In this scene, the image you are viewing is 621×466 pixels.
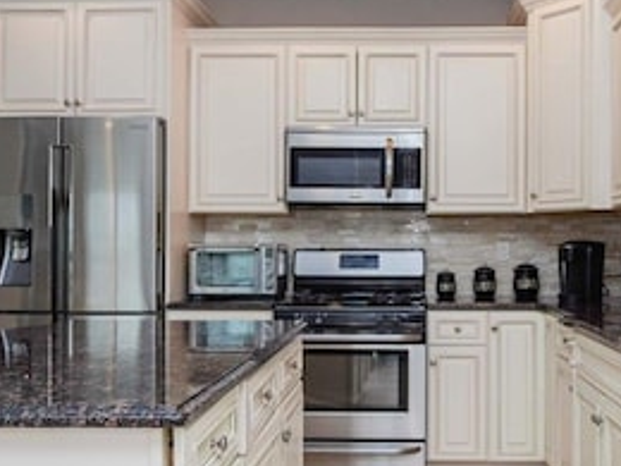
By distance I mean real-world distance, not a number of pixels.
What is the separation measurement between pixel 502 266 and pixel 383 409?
3.75ft

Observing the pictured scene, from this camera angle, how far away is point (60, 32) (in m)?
3.81

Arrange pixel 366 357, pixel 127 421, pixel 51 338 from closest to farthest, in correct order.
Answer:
pixel 127 421 → pixel 51 338 → pixel 366 357

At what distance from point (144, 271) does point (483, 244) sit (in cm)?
183

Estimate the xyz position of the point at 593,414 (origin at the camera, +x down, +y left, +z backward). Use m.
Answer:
(0.60, -0.94, -2.39)

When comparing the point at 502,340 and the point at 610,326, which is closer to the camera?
the point at 610,326

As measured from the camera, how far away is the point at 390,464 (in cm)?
353

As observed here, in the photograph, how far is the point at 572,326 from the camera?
2733 mm

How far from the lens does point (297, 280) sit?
13.5 ft

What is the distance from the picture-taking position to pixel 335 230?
4.21 m

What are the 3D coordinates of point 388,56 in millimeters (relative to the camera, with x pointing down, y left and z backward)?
(-925, -417, -3870)

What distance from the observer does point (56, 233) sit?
362cm

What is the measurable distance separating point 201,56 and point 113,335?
215 cm

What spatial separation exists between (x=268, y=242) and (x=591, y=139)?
184 cm

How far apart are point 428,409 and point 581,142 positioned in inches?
57.4

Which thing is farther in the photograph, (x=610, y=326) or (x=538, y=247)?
(x=538, y=247)

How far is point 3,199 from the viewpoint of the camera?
12.0 ft

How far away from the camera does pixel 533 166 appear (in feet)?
12.2

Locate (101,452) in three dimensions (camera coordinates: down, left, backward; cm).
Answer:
(37, 34, -129)

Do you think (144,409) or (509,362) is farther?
(509,362)

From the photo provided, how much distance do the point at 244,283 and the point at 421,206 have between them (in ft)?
3.29

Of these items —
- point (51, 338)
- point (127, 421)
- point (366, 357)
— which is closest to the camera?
point (127, 421)

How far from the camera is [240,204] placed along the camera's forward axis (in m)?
3.97
